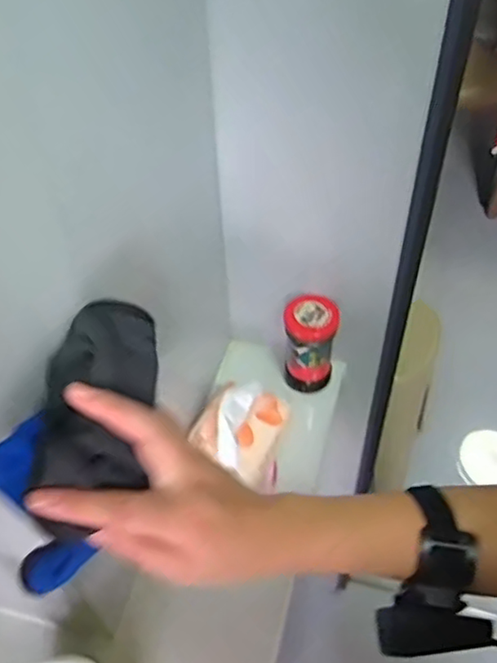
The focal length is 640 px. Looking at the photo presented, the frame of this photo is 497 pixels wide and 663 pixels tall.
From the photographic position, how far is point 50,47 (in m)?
0.586

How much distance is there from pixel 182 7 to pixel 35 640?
611 mm

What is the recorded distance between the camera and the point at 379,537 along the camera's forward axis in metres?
0.398

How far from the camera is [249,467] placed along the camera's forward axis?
683mm

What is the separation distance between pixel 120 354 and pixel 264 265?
1.380 ft

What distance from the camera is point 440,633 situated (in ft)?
1.311

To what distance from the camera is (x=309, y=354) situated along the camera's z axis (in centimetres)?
75.3

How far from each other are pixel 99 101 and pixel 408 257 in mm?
352

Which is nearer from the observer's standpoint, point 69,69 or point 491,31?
point 69,69

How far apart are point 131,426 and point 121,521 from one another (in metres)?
0.050

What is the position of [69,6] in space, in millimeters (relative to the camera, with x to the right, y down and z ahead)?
(-155, -282, 565)

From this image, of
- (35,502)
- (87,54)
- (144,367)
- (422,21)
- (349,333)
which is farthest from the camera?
(349,333)

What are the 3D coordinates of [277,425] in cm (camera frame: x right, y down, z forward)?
(3.2, 10.5, 71.4)

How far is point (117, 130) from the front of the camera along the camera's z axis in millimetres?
643

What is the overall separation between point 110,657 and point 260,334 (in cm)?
40.8

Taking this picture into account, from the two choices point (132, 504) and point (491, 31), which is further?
point (491, 31)

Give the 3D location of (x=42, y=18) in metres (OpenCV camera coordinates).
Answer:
(-0.180, -0.273, 0.569)

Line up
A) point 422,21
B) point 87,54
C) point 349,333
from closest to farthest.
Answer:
1. point 422,21
2. point 87,54
3. point 349,333

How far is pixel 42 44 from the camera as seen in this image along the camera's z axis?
0.583 m

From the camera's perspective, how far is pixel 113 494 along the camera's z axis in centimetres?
34.0

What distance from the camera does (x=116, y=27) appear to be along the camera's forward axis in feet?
1.901

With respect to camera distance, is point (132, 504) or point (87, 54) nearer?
point (132, 504)

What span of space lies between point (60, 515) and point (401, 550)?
0.683 feet
